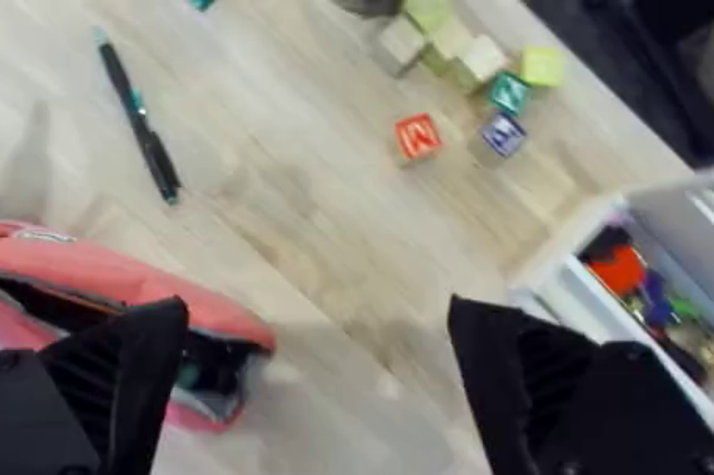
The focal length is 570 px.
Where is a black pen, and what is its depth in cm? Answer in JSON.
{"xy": [157, 157], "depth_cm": 43.3}
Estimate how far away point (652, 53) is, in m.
1.400
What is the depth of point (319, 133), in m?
0.460
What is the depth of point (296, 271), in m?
0.450
